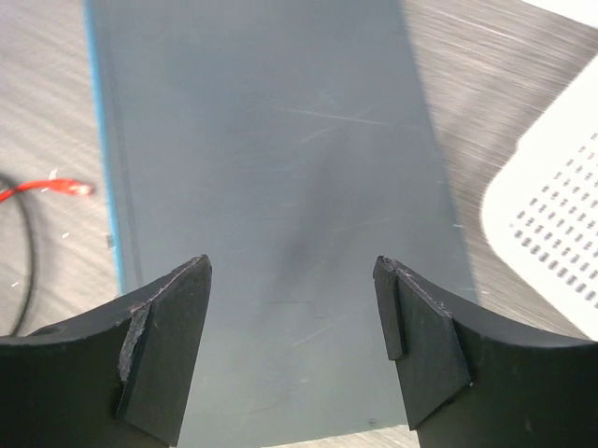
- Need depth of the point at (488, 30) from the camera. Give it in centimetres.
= 35
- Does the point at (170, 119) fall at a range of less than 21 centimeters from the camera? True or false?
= False
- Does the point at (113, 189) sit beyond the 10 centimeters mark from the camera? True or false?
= True
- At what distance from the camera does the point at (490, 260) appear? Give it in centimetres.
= 32
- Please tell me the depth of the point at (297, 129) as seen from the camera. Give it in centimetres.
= 31
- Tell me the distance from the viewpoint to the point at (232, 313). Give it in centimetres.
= 30
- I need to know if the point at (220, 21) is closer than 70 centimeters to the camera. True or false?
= True
